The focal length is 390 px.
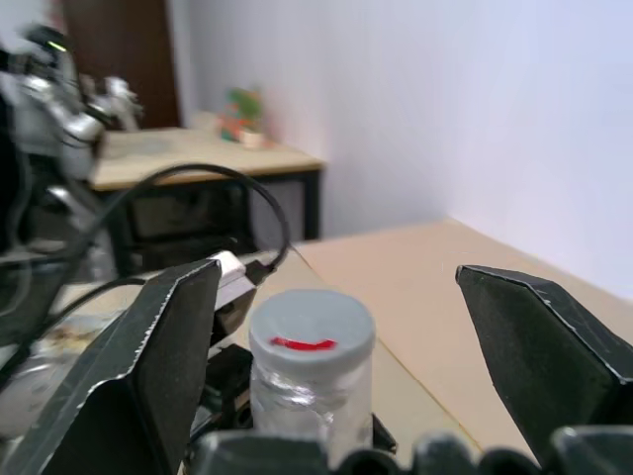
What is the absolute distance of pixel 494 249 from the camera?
75.6cm

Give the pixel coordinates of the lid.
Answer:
(311, 332)

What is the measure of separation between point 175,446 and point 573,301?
0.079 metres

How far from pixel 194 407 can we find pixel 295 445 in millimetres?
41

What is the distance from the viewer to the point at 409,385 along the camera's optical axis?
41.8 centimetres

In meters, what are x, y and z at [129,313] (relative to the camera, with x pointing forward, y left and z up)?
(0.069, 0.033, -0.014)

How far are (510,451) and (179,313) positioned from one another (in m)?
0.058

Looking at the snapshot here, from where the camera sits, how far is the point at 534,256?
2.389ft

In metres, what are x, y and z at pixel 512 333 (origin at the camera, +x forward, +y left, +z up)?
(0.079, -0.041, -0.020)

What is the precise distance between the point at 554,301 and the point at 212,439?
0.064 meters

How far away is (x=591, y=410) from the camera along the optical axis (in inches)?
2.39

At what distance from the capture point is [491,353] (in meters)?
0.088

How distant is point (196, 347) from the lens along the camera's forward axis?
8.3cm

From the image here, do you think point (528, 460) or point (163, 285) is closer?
point (528, 460)

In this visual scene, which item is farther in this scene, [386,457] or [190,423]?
[190,423]

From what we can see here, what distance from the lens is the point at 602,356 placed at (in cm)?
6.0

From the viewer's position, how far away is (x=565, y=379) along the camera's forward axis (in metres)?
0.066
